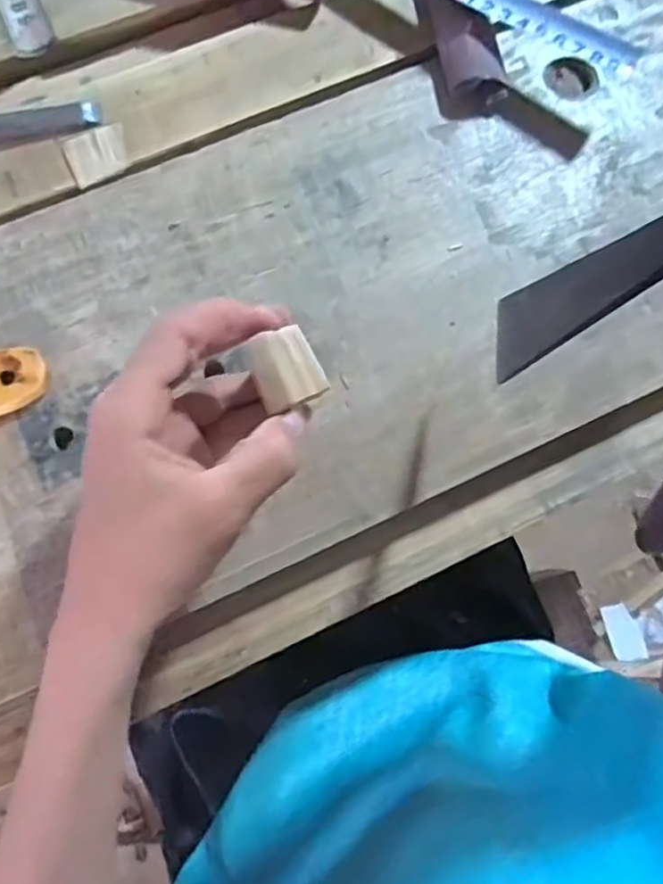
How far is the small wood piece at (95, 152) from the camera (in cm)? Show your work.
Endpoints: (67, 166), (125, 143)
Physical size ≈ 3.1 cm
Apparent size = √((125 − 67)² + (166 − 143)²) = 62 px
Focal length ≈ 680 px
Depth = focal length × physical size / apparent size = 680 × 3.1 / 62 = 34.0 cm
